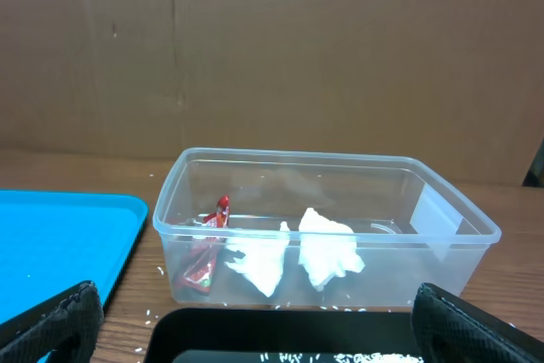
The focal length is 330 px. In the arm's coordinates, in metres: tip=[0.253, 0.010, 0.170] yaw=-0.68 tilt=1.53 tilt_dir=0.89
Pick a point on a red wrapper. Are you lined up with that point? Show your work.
Red wrapper: pixel (195, 273)
Spot straight below the gripper: below the image
Gap right in the image ≈ -0.048 m
Gap up in the image ≈ 0.161 m
Image right, in the arm's axes = (cos(yaw), sin(yaw)) = (cos(-0.68), sin(-0.68)) = (0.778, -0.629)
Image up, in the arm's axes = (-sin(yaw), cos(yaw)) = (0.629, 0.778)
Move = gap right · image right + gap up · image up = -0.048 · (0.778, -0.629) + 0.161 · (0.629, 0.778) = (0.064, 0.155) m
New position = tip + move = (0.253, 0.010) + (0.064, 0.155) = (0.317, 0.165) m
Length of the move = √(0.064² + 0.155²) = 0.168 m
Lined up (within 0.02 m)? 0.168 ≥ 0.02, so no
